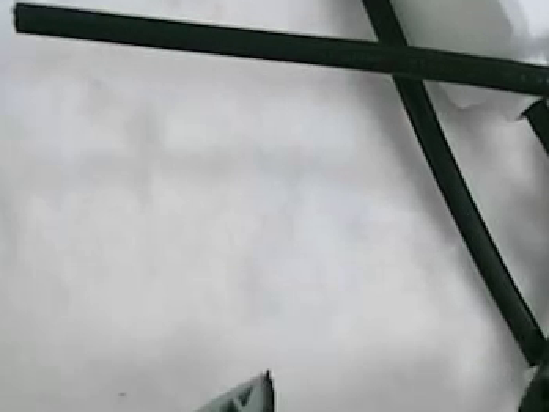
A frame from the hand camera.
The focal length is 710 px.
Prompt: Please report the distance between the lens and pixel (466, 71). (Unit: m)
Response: Approx. 0.116 m

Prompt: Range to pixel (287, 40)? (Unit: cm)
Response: Approx. 11.6 cm

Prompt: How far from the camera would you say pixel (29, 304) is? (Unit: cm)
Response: Approx. 13.6 cm

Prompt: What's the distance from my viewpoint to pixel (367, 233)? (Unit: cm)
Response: Approx. 13.2 cm

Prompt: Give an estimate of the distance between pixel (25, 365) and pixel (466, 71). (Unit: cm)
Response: Approx. 9.4 cm

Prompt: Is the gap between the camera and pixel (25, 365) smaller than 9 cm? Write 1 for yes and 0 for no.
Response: 0

